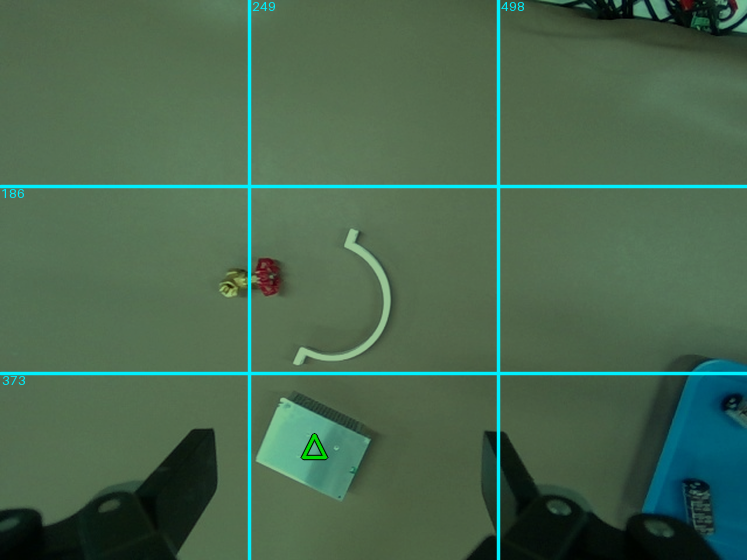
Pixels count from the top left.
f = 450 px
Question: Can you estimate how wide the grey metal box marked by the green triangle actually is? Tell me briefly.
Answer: Looks like 132 mm.

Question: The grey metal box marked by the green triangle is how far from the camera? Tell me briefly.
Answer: Somewhere near 602 mm.

